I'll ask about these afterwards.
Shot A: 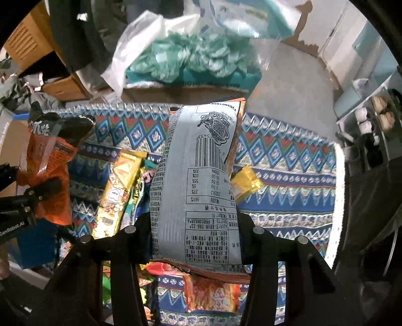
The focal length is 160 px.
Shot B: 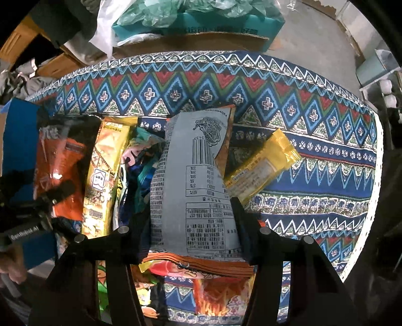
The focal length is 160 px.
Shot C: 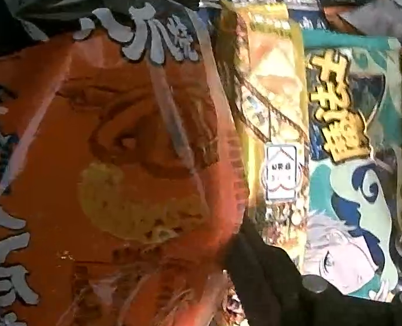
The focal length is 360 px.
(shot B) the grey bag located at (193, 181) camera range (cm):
9.7
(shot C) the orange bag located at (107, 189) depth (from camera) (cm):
8.7
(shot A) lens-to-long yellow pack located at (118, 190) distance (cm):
21.1
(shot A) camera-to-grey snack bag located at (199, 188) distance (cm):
8.6
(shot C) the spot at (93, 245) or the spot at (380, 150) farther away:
spot at (380, 150)
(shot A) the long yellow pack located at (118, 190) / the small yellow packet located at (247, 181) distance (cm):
19.6
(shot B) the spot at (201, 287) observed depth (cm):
13.9
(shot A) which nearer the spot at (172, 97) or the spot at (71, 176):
spot at (71, 176)
